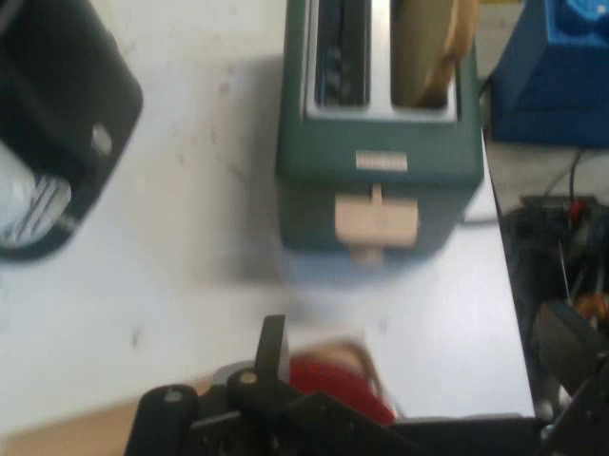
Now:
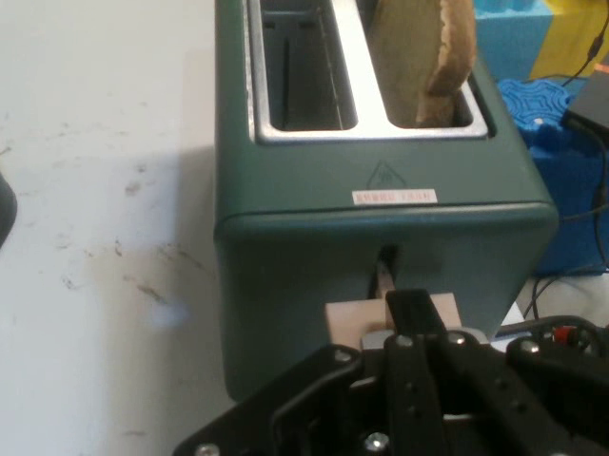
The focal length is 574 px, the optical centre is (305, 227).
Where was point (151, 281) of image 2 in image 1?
[236, 163]
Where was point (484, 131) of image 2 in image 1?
[452, 117]
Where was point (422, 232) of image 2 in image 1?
[396, 186]
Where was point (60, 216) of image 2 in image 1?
[173, 107]
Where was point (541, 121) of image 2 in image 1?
[604, 8]
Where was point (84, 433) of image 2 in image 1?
[193, 261]
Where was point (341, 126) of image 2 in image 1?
[364, 96]
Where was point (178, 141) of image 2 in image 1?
[258, 46]
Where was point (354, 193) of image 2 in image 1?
[357, 160]
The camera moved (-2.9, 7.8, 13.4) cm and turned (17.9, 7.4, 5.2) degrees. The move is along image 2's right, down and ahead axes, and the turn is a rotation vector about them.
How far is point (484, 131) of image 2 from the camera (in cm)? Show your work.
Same point in image 1: (452, 117)
Lens distortion: small
Without the rotation = (452, 117) rotated by (-17.9, -7.4, -5.2) degrees = (371, 289)
Disparity in y = 289 − 131 = 158 px
Pixels from centre = 289 − 227 = 62 px
Depth = (focal length × move down − pixels from centre × move ahead) / disparity = (574 × 7.8 − 62 × 13.4) / 158 = (4477.2 − 830.8) / 158 = 3646.4 / 158 = 23.1 cm
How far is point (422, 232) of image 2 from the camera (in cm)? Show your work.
Same point in image 1: (396, 186)
Lens distortion: small
Without the rotation = (396, 186) rotated by (-17.9, -7.4, -5.2) degrees = (326, 363)
Disparity in y = 363 − 232 = 131 px
Pixels from centre = 363 − 227 = 136 px
Depth = (focal length × move down − pixels from centre × move ahead) / disparity = (574 × 7.8 − 136 × 13.4) / 131 = (4477.2 − 1822.4) / 131 = 2654.8 / 131 = 20.3 cm
